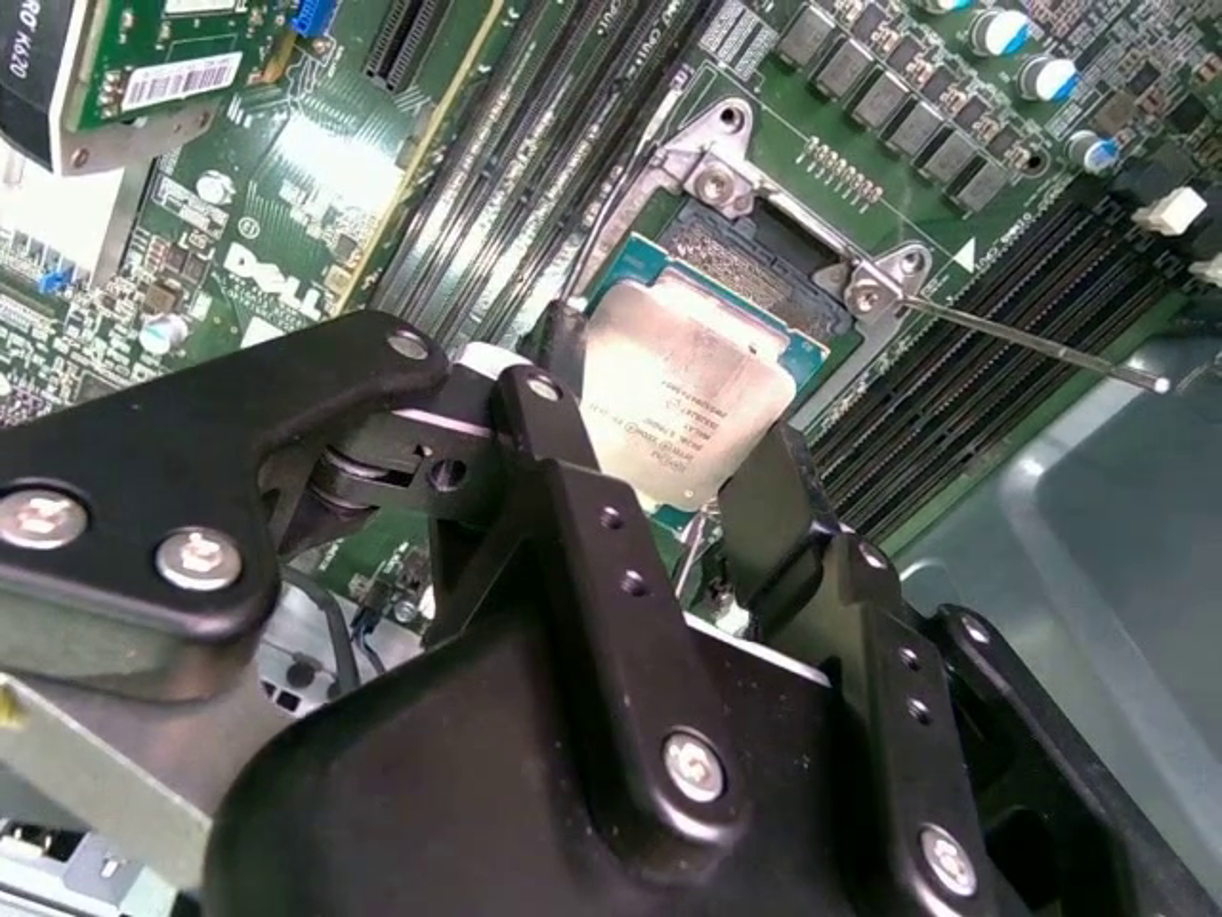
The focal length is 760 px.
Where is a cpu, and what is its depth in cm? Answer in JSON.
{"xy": [697, 392], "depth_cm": 15.1}
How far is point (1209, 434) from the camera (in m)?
0.17
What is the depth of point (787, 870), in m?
0.07
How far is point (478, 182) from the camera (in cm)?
17.7
